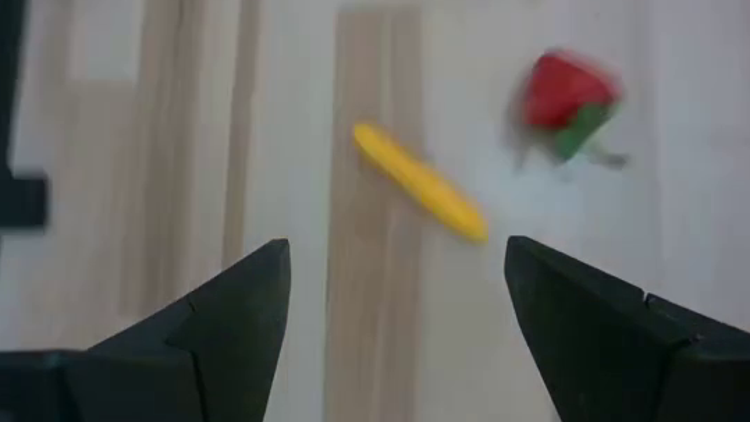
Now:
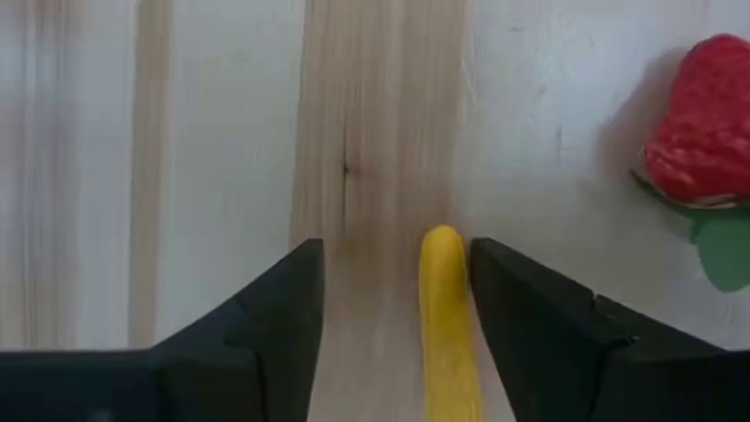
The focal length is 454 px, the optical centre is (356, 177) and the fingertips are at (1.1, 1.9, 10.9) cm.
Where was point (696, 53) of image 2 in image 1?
[538, 63]
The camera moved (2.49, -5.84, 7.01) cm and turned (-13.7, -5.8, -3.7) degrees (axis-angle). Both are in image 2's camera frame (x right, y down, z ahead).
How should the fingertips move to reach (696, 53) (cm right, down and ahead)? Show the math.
In image 1: (538, 63)
Lens distortion: small
Corrected for the turn = (538, 63) rotated by (13.7, 5.8, 3.7) degrees = (627, -56)
Shift in y = -56 − 53 = -109 px
Pixels from centre = -56 − 177 = -233 px
Depth = (focal length × move down − pixels from centre × move ahead) ÷ shift = (454 × (-5.84) − (-233) × 7.01) ÷ (-109) = (-2651.36 − (-1633.33)) ÷ (-109) = -1018.03 ÷ (-109) = 9.3 cm
Right of the camera = (x − centre x) × depth ÷ focal length = (696 − 356) × 9.3 ÷ 454 = 7.0 cm
Down from the camera = (y − centre y) × depth ÷ focal length = (53 − 177) × 9.3 ÷ 454 = -2.5 cm
Offset = (right, down, depth) − fingertips = (7.0, -2.5, 9.3) − (1.1, 1.9, 10.9) = (5.9, -4.4, -1.6) cm
Between the fingers? no
